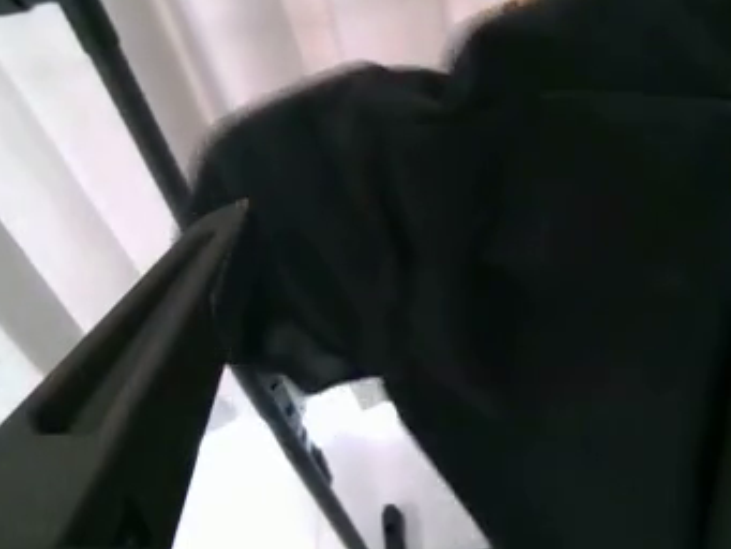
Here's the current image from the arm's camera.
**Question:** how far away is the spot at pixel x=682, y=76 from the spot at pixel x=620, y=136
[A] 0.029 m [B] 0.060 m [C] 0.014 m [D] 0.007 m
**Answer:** A

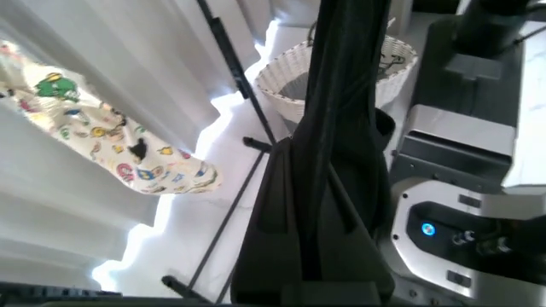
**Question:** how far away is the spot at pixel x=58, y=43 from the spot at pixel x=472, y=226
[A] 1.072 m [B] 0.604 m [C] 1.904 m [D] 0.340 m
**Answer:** A

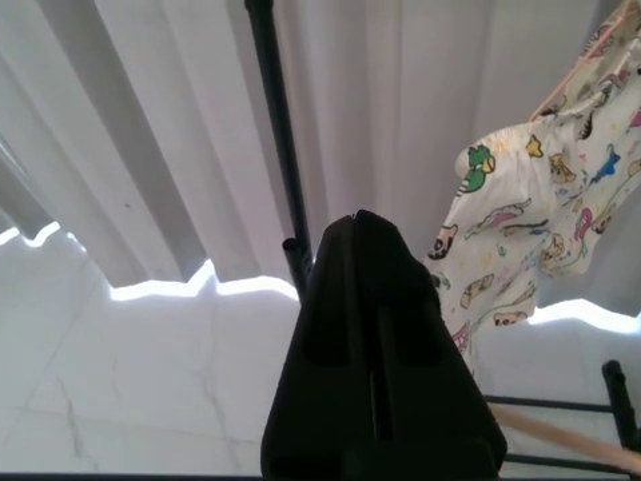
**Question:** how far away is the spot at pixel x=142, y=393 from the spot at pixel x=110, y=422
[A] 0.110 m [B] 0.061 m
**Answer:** A

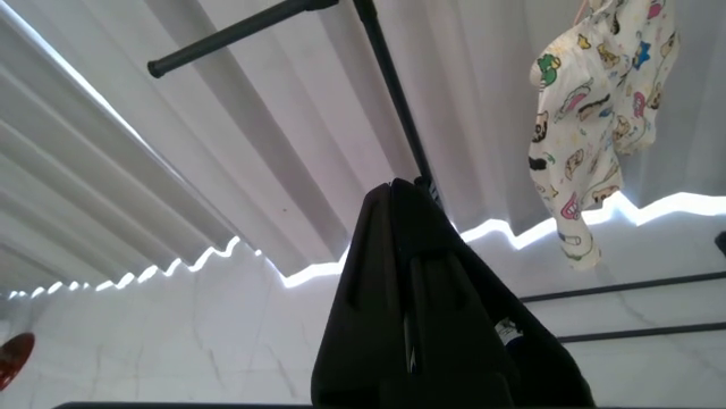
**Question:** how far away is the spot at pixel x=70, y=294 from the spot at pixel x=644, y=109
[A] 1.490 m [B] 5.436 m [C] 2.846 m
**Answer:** C

